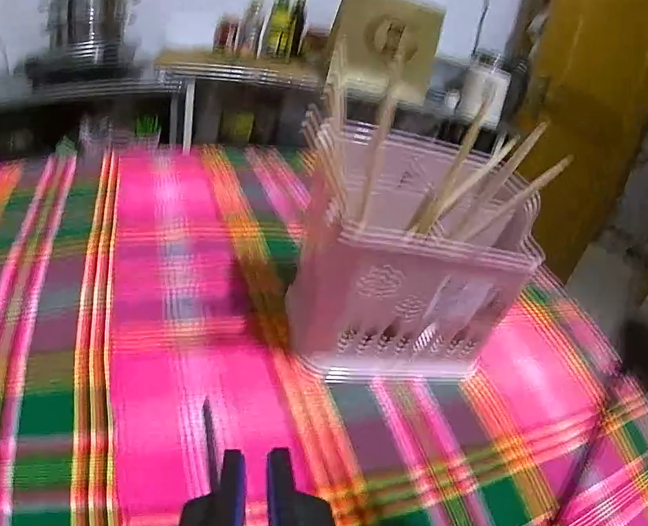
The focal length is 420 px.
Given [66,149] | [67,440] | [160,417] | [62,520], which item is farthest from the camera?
[66,149]

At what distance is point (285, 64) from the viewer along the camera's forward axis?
1225 millimetres

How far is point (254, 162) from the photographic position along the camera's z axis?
0.563 meters

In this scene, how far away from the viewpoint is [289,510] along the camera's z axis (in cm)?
8.2

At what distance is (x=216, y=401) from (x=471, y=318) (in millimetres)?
178

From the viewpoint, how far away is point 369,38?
1.070m

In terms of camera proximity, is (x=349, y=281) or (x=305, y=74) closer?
(x=349, y=281)

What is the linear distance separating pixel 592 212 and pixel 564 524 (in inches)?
80.05

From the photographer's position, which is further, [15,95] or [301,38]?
[301,38]

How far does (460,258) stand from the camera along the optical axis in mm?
242

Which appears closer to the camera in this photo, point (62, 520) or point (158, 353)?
point (62, 520)

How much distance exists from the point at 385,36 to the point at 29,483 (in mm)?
1230

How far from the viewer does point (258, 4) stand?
128.9 cm

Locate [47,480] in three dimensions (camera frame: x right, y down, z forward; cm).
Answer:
(-14.6, 11.1, 16.7)

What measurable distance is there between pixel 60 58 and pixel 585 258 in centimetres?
314.4

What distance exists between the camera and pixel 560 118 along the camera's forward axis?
1.414 metres

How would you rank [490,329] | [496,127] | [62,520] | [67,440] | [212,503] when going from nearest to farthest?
[212,503] → [62,520] → [67,440] → [490,329] → [496,127]

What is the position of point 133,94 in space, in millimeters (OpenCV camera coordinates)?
(-494, -492, 1024)

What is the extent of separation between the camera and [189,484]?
0.631 feet

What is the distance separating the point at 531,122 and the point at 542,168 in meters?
0.224

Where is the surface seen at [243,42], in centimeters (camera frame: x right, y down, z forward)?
(-24.4, -79.9, 135.1)

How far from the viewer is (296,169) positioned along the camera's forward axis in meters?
0.570

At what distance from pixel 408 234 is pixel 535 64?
4.724ft
